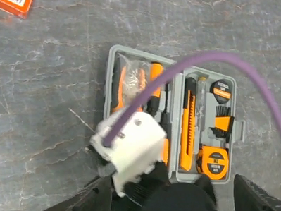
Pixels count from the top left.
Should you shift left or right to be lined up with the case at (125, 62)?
The answer is left.
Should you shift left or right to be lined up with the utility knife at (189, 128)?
The answer is right.
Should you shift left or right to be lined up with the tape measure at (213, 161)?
The answer is right.
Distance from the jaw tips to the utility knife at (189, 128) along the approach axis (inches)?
Roughly 9.9 in ahead of the tips.
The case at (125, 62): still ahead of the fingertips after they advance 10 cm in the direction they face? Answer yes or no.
yes
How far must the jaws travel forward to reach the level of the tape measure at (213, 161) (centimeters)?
Estimated 22.0 cm.
